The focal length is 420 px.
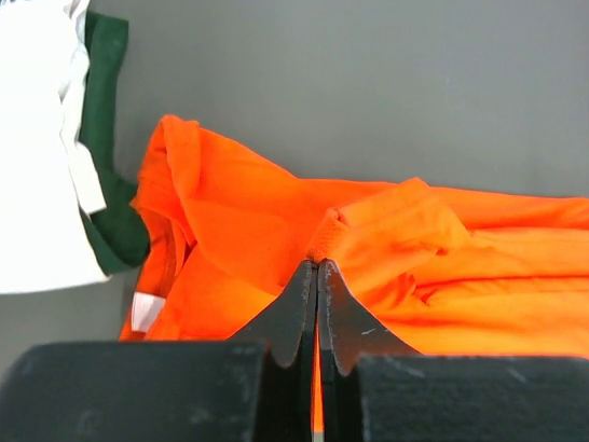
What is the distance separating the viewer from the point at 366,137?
37.7 centimetres

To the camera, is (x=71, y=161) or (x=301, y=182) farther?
(x=301, y=182)

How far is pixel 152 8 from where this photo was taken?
344 mm

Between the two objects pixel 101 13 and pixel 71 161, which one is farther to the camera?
pixel 101 13

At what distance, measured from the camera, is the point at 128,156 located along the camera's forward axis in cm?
32.4

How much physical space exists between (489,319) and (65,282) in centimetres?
34.6

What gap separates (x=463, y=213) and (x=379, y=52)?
0.17 metres

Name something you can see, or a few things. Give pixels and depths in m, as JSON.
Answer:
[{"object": "orange t-shirt", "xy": [439, 270], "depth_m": 0.366}, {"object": "dark green cloth", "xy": [110, 188], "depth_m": 0.301}]

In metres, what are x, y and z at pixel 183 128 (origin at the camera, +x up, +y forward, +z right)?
(0.067, 0.308, -0.080)

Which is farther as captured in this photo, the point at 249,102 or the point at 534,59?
the point at 534,59

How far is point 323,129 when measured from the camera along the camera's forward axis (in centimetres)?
36.7

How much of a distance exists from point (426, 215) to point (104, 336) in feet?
0.78

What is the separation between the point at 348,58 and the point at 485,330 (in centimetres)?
27.7

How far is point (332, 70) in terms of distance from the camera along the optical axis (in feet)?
1.24

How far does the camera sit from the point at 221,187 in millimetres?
322

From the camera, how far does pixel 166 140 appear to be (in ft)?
0.98

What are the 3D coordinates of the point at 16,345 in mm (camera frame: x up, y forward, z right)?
(-84, 291, -187)

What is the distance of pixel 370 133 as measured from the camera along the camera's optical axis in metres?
0.38
